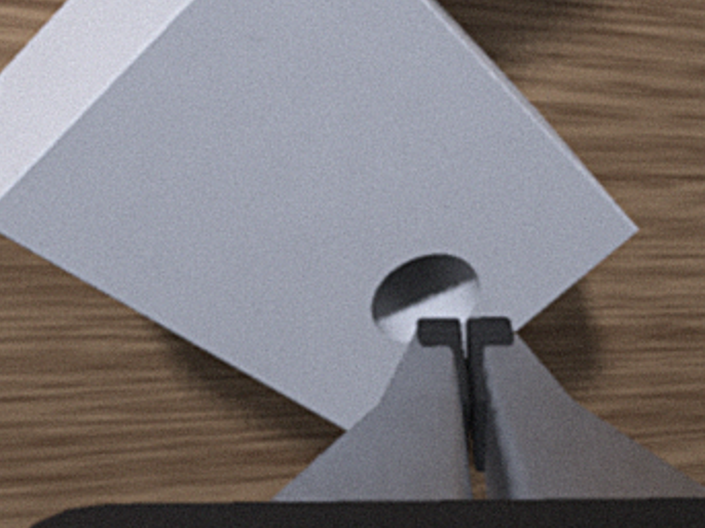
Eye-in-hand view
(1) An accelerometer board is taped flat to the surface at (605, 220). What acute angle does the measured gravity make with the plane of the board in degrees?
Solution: approximately 90 deg
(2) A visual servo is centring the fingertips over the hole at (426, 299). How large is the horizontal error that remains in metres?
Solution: approximately 0.012 meters
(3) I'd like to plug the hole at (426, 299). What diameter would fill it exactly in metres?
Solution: approximately 0.023 meters
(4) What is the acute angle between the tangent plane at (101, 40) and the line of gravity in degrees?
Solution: approximately 0 deg
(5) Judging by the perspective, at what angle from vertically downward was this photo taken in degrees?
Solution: approximately 40 deg
